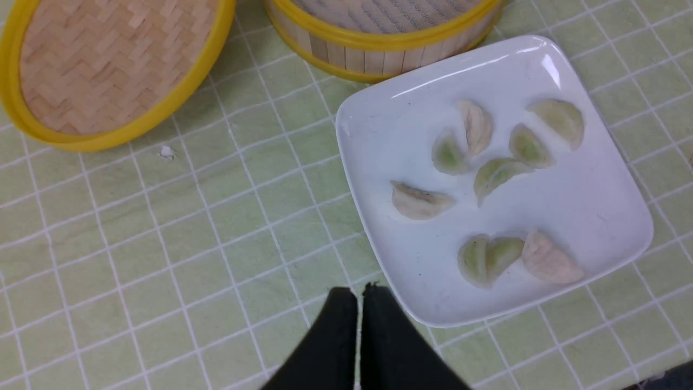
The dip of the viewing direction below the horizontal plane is 74°.
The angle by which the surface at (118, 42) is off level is 13°.
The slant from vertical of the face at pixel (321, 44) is 3°.
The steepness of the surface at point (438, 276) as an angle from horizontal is 2°.
